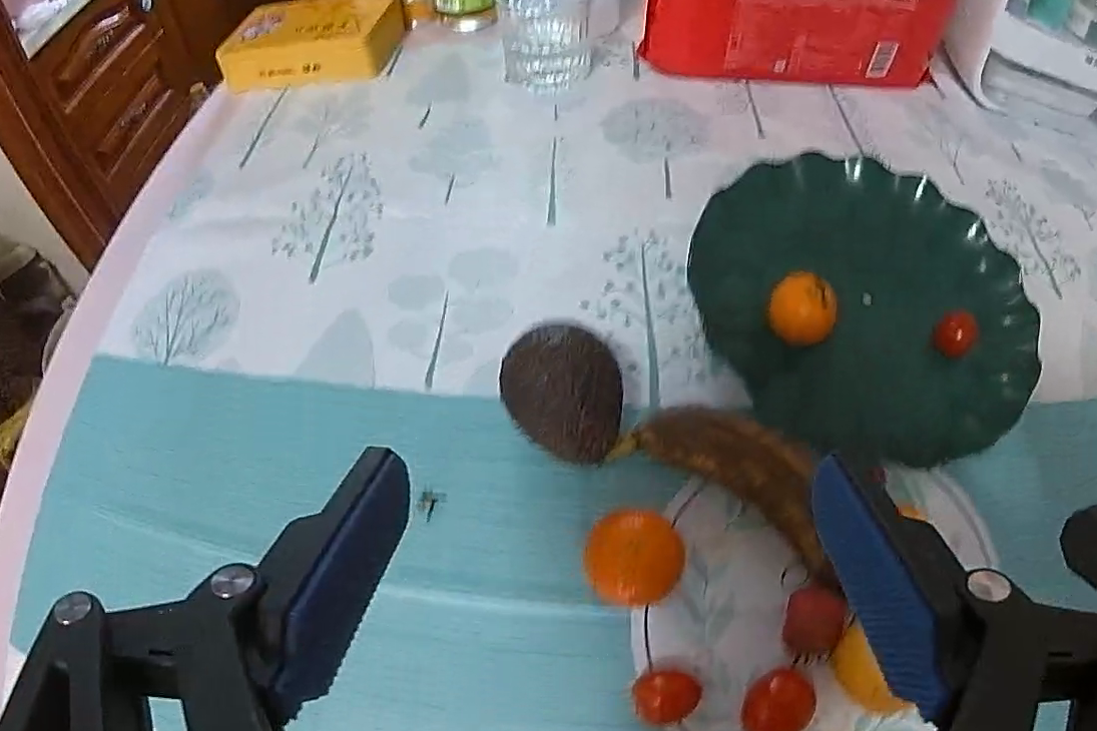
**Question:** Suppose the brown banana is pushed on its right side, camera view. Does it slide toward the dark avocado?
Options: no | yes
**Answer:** yes

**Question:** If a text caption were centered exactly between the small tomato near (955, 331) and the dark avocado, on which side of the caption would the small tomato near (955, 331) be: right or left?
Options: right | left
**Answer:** right

